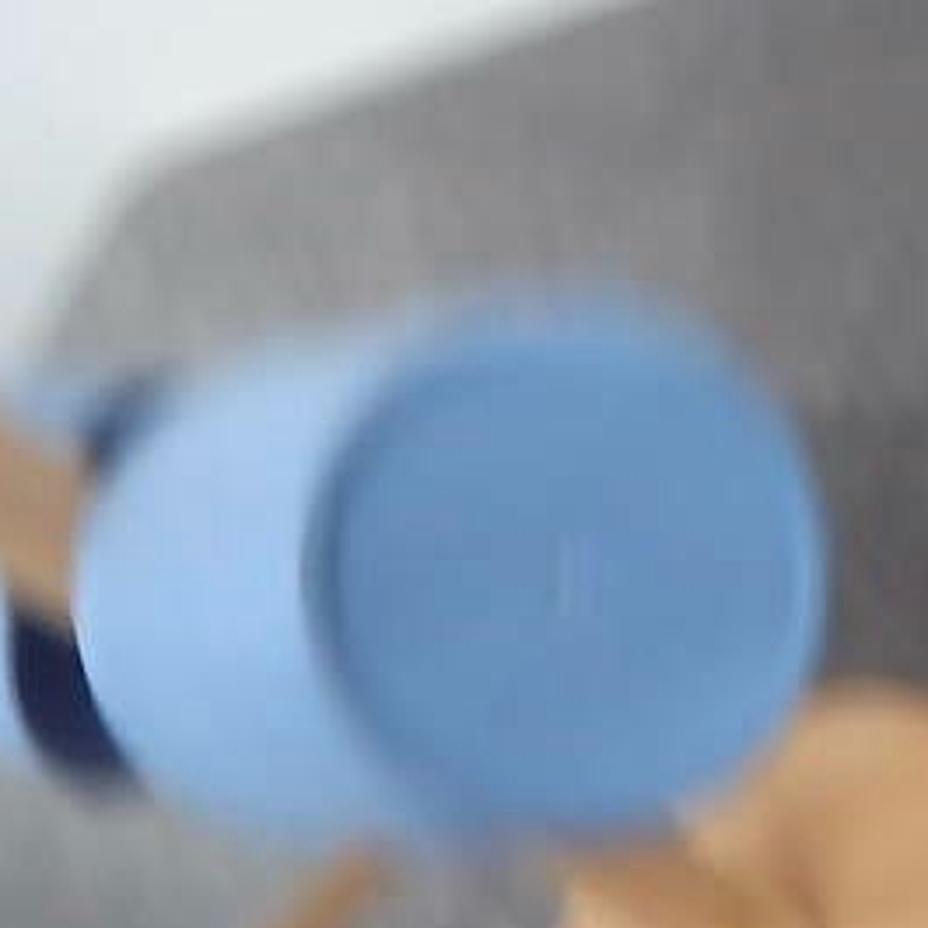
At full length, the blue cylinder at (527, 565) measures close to 91 mm.
